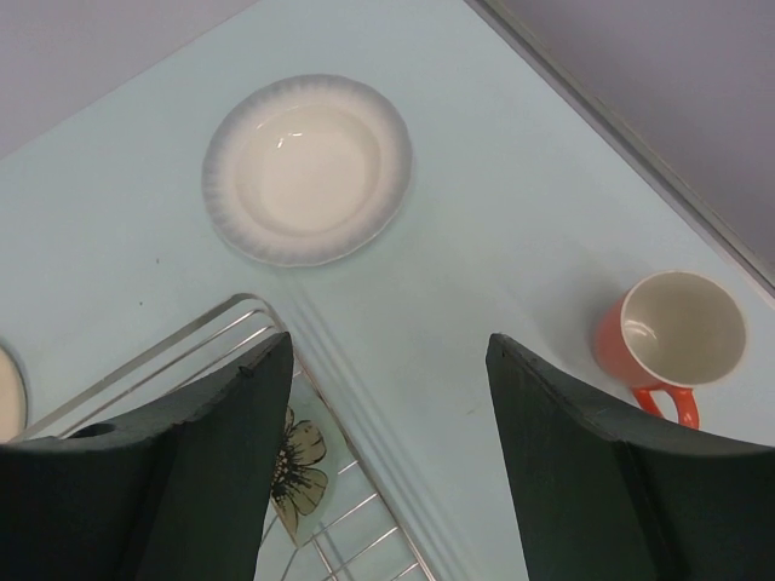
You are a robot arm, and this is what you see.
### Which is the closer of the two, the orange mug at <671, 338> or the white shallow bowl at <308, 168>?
orange mug

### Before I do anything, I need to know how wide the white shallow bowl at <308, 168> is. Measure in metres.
0.21

